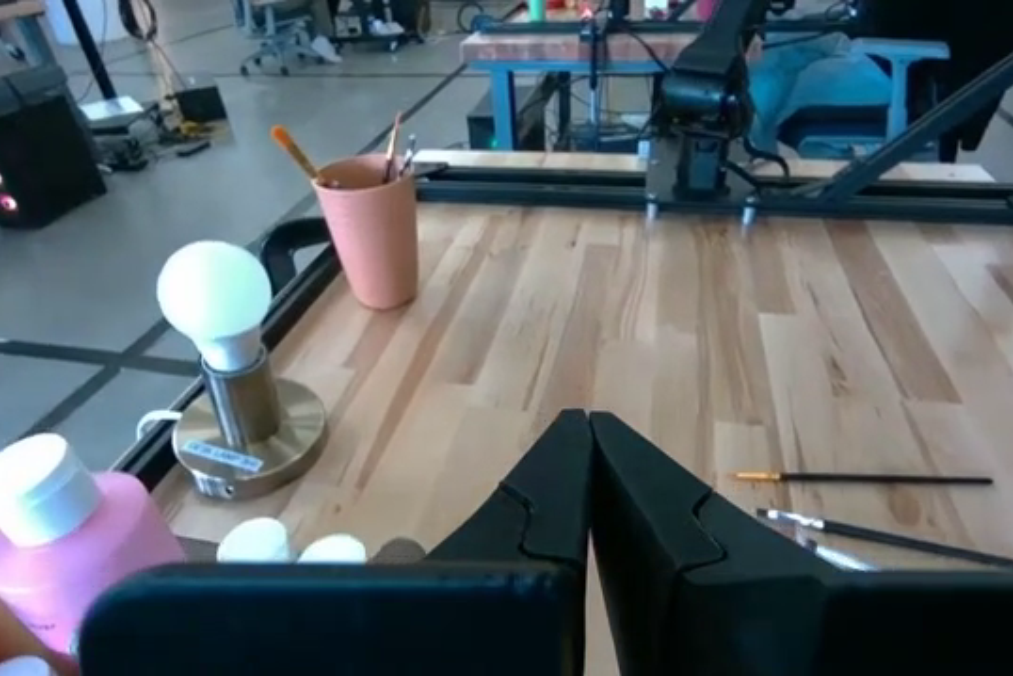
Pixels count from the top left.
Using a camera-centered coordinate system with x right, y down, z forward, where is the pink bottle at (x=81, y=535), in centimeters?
(-14.8, 6.3, 19.7)

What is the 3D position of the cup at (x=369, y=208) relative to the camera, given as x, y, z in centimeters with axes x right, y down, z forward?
(-13.4, -11.0, 49.5)

